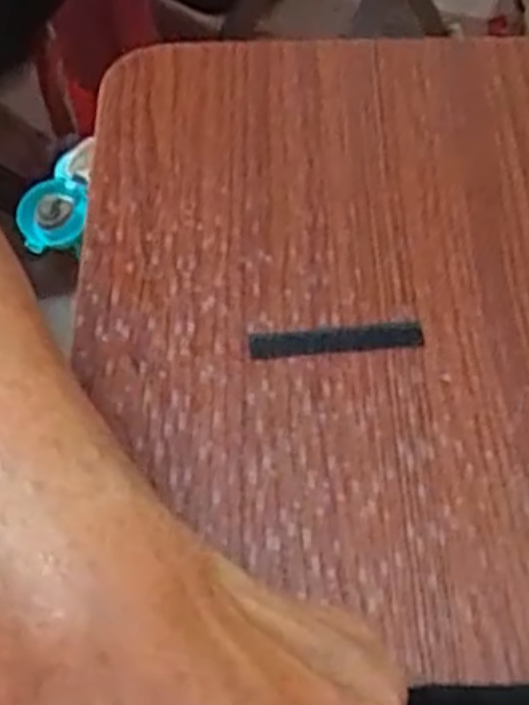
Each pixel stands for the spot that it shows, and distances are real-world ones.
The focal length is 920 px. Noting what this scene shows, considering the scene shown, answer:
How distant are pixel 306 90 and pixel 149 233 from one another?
0.276ft

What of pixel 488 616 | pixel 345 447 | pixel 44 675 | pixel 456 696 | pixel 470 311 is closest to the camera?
pixel 44 675

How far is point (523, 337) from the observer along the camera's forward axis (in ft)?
0.97

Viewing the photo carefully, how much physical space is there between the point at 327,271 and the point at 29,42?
599mm

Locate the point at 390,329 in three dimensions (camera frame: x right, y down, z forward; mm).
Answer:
(40, -7, 294)

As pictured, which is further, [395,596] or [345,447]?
[345,447]

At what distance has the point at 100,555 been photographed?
16.3cm

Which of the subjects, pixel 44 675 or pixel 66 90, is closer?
pixel 44 675

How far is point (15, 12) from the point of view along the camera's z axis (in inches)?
30.74

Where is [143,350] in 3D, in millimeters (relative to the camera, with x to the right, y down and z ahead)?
(-38, -1, 292)

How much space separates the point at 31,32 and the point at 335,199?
0.57 metres

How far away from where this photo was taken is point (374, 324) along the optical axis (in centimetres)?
29.5

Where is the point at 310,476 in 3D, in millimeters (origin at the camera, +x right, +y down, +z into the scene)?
(13, 37, 267)

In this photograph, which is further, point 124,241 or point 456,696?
point 124,241

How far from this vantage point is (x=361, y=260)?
0.31m

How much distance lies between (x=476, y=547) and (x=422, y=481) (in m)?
0.03

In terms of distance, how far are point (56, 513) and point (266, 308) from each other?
0.15 meters

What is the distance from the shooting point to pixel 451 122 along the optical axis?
350 mm

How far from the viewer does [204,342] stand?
0.29 metres

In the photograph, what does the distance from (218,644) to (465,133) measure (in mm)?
244

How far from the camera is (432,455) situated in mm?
272

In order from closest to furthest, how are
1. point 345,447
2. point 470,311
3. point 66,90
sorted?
point 345,447
point 470,311
point 66,90

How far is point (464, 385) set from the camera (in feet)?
0.93
